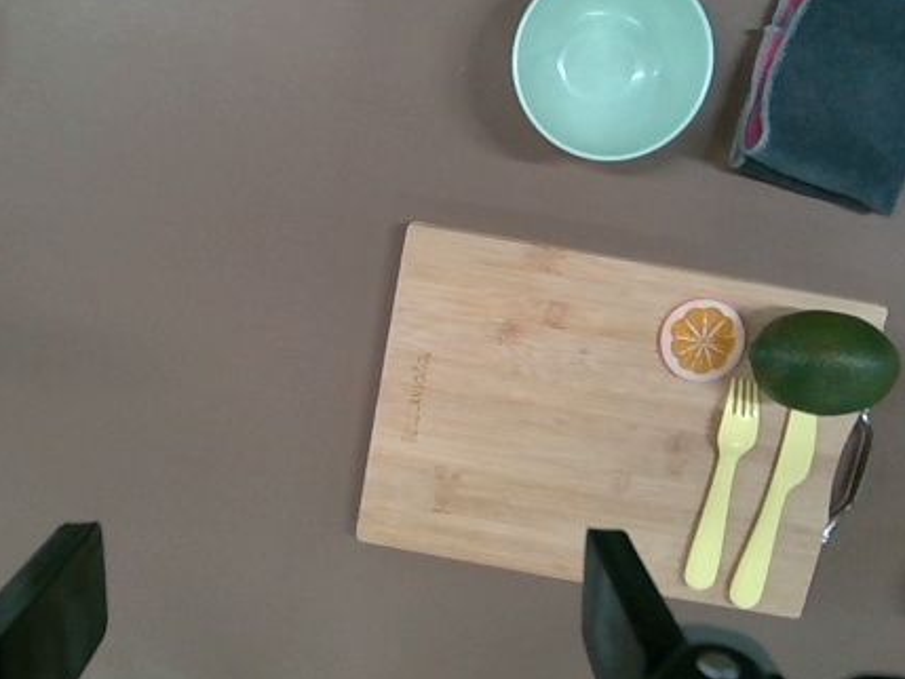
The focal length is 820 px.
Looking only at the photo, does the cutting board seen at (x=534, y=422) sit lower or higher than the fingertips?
The cutting board seen at (x=534, y=422) is higher in the photo.

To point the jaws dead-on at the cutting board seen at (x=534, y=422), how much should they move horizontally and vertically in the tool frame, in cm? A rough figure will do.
Shift 10 cm right and 11 cm down.

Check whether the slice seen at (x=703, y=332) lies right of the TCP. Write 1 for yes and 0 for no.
1

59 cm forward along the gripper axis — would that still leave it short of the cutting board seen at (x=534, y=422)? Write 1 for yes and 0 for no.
0

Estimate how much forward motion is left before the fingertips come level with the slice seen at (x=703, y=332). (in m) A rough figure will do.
The slice seen at (x=703, y=332) is 0.38 m ahead.

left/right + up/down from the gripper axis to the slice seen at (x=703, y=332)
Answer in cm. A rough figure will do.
The gripper should go 22 cm right and 4 cm down.

